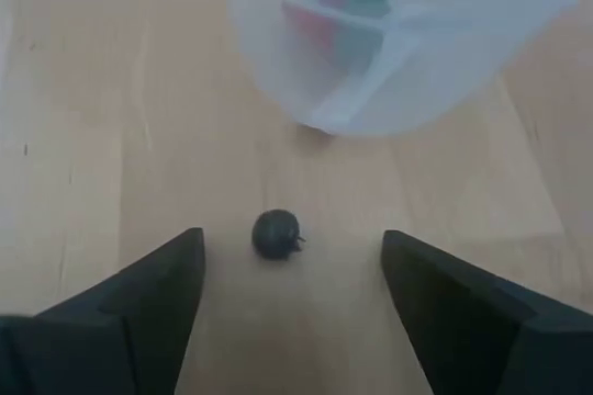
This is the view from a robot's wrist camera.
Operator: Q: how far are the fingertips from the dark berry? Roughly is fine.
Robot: approximately 0.01 meters
